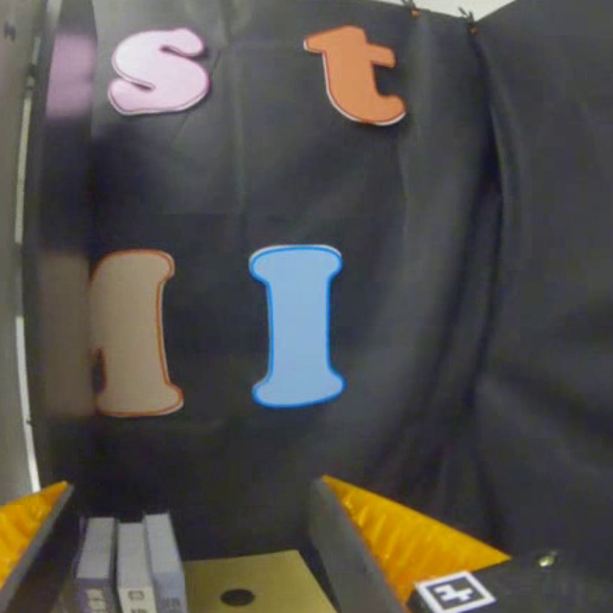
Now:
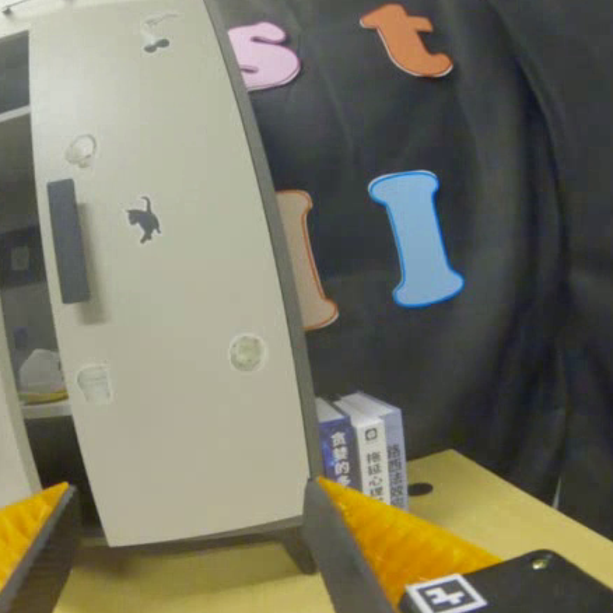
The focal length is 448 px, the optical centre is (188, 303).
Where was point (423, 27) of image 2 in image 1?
[382, 60]
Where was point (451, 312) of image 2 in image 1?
[319, 418]
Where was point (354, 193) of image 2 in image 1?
[230, 262]
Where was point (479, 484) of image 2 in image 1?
[298, 602]
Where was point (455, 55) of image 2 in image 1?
[412, 101]
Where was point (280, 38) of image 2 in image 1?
[196, 51]
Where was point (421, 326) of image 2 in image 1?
[279, 430]
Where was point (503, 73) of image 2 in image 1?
[466, 133]
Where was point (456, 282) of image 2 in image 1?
[335, 384]
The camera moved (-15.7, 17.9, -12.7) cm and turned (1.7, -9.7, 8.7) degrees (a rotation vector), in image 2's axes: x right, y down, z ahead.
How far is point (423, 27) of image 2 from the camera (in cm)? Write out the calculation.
In image 1: (382, 60)
Lens distortion: too large to triangulate
Depth by eye ≈ 81.0 cm
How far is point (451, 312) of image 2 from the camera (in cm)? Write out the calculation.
In image 1: (319, 418)
Lens distortion: too large to triangulate
Depth by eye ≈ 81.0 cm
